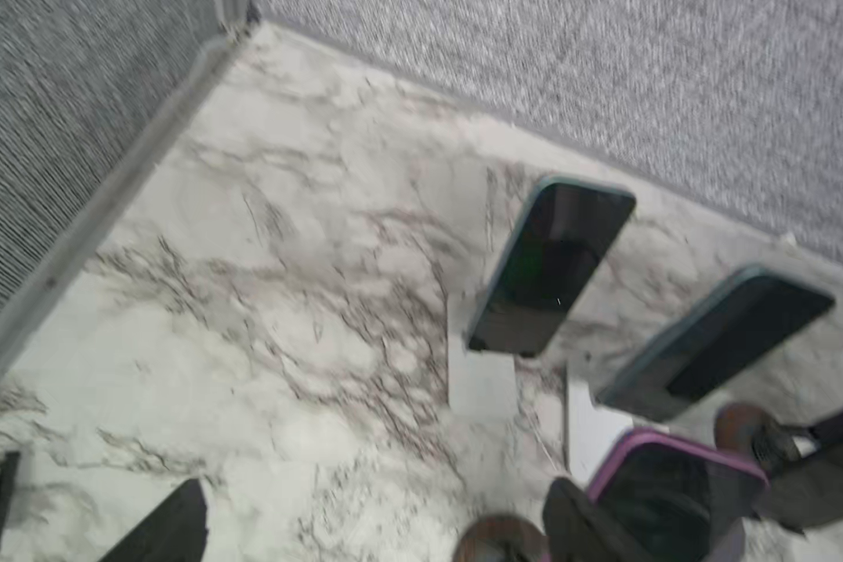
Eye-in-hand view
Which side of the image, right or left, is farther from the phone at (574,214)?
left
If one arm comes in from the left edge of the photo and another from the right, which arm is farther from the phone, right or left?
left
